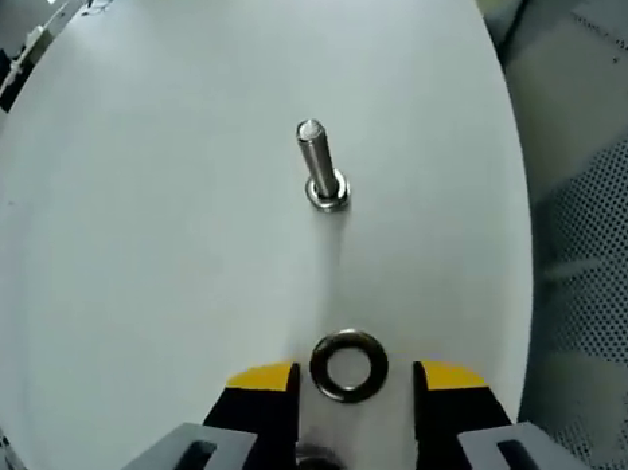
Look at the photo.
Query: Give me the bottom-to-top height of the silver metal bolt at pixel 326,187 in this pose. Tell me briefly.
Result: It's 6.4 cm tall.
